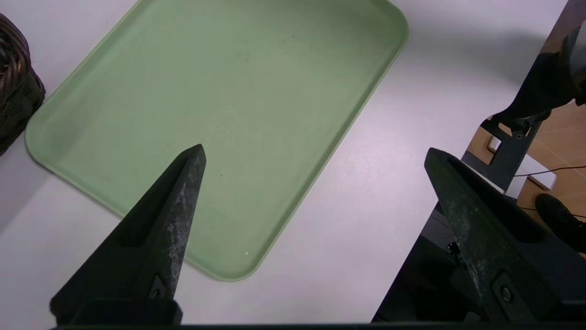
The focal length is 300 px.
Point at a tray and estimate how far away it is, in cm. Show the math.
Position in the image: (243, 77)
Edge pixels: (120, 21), (328, 158)
Size in pixels = √((328 - 120)² + (158 - 21)²) = 249 px
Actual size ≈ 27.4 cm
Depth = focal length × actual size / size in pixels = 300 × 27.4 / 249 = 33.0 cm
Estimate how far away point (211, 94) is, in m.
0.329
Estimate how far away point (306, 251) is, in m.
0.326
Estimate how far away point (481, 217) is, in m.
0.087
